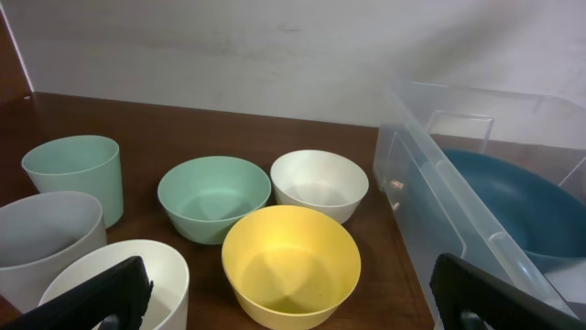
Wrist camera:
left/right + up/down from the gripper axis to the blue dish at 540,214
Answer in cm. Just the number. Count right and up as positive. [30.2, -13.9]
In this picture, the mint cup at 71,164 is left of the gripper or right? left
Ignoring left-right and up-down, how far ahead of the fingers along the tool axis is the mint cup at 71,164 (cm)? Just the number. 21.0
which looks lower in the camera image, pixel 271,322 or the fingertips pixel 271,322
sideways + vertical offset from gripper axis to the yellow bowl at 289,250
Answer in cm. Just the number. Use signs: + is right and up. [-0.4, -14.2]
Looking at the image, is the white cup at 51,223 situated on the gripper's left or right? left
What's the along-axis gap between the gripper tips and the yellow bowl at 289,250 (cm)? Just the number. 16.7
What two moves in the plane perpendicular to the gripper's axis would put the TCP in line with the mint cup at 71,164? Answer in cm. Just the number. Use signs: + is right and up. [-23.6, -6.4]
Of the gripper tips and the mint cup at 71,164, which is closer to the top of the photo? the mint cup at 71,164
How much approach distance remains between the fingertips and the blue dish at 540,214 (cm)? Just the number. 22.8
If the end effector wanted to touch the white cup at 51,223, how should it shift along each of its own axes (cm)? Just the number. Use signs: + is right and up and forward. [-19.6, -7.5, 12.3]
